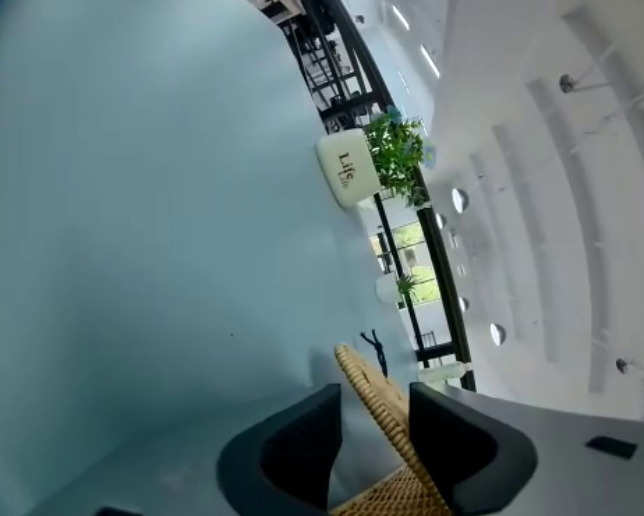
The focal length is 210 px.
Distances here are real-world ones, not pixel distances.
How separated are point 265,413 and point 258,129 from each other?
8.62 inches

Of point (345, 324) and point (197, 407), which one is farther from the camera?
point (345, 324)

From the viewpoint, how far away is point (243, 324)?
0.360ft

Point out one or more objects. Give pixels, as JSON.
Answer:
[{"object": "lid", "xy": [365, 380]}]

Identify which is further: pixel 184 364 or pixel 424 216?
pixel 424 216

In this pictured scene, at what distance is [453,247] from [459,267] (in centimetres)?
69.2

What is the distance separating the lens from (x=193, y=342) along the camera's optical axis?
81 mm

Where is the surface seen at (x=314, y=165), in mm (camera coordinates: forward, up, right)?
(300, 134, -14)

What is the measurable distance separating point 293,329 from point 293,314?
0.012 m

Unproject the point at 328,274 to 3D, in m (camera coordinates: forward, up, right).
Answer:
(0.233, -0.018, 0.007)

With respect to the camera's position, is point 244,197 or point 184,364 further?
point 244,197

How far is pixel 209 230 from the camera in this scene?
11.1cm

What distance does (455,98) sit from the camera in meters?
2.631

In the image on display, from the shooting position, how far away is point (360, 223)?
0.482m

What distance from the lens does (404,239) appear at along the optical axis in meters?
5.836

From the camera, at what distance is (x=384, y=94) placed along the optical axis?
94.9cm

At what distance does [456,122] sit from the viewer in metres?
3.238

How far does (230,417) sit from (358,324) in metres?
0.211
